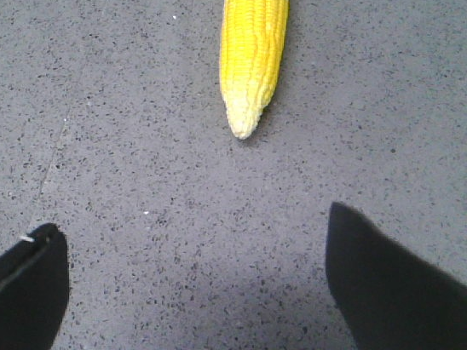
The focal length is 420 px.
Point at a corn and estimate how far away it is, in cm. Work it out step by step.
Location: (256, 9)
Endpoints: (222, 36), (284, 43)
Span in pixels = sqrt((284 - 222)^2 + (43 - 36)^2) = 62 px
Real span ≈ 4.6 cm
Distance from the camera = focal length * real span / span in pixels = 420 * 4.6 / 62 = 31.2 cm
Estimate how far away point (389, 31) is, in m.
0.359
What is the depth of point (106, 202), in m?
0.277
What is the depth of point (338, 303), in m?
0.111
